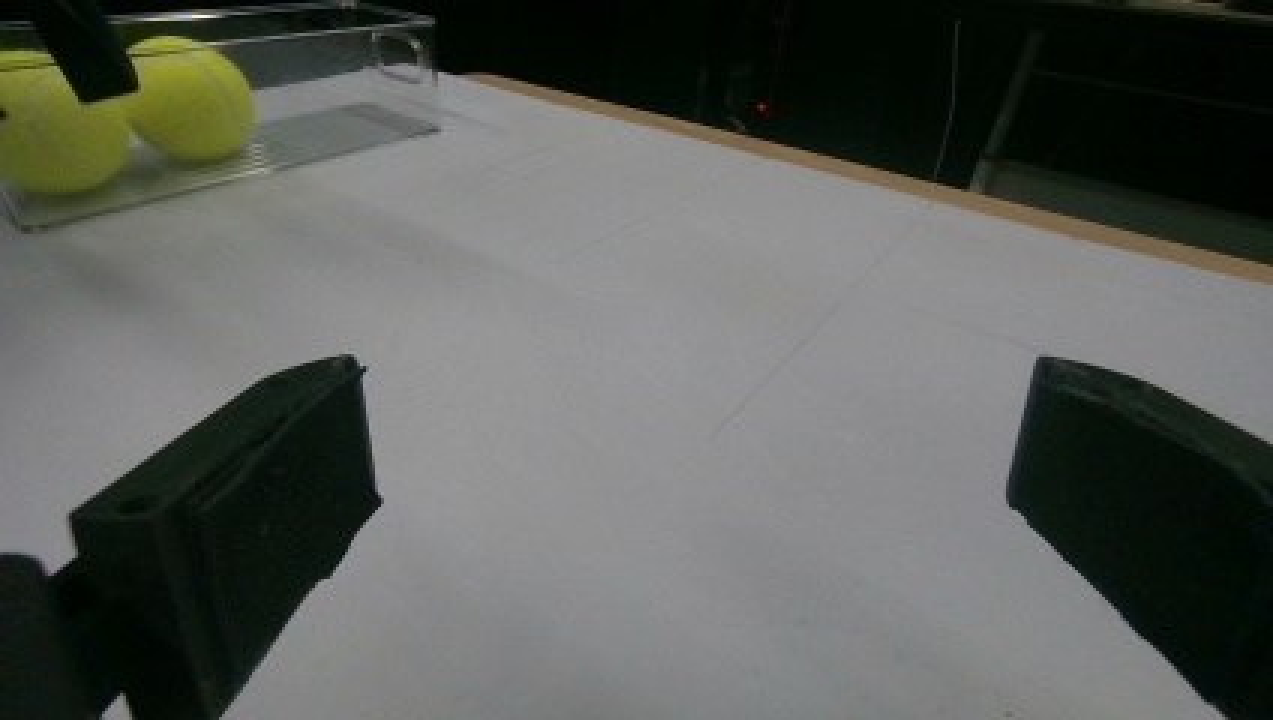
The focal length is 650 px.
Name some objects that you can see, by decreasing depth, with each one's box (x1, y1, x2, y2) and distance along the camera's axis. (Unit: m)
clear plastic container: [0, 3, 441, 228], 0.383 m
yellow tennis ball: [123, 36, 255, 162], 0.332 m
yellow tennis ball: [0, 51, 129, 192], 0.295 m

